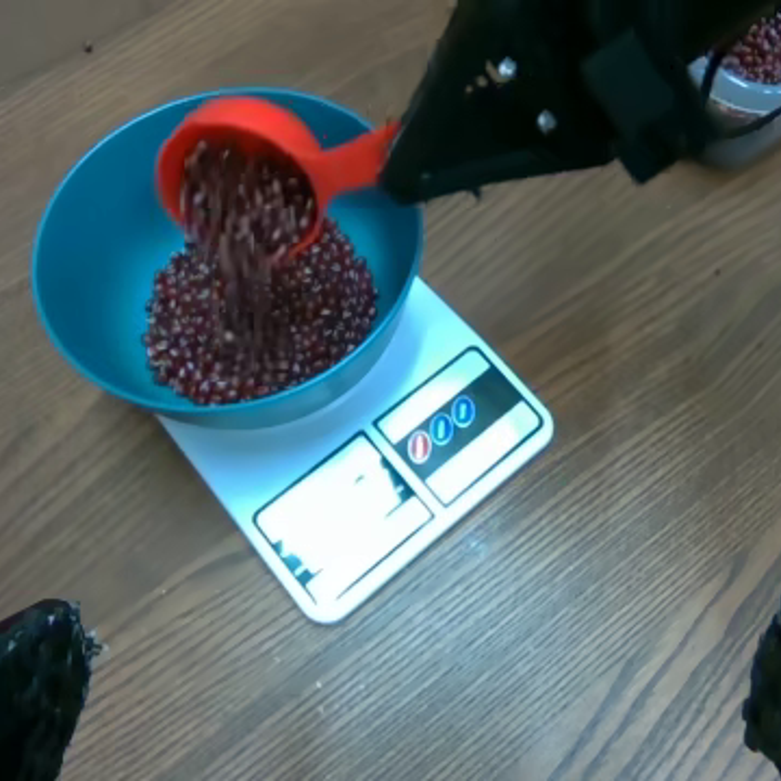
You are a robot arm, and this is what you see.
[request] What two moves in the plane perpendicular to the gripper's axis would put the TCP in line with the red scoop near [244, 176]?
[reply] left: 7.0 centimetres / up: 2.8 centimetres
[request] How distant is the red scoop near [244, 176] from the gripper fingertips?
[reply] 21.6 centimetres
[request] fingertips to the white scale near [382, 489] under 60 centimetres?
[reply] yes
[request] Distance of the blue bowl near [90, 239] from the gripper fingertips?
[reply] 29.8 centimetres
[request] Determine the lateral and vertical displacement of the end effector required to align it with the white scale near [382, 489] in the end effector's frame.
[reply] left: 2.2 centimetres / down: 11.9 centimetres
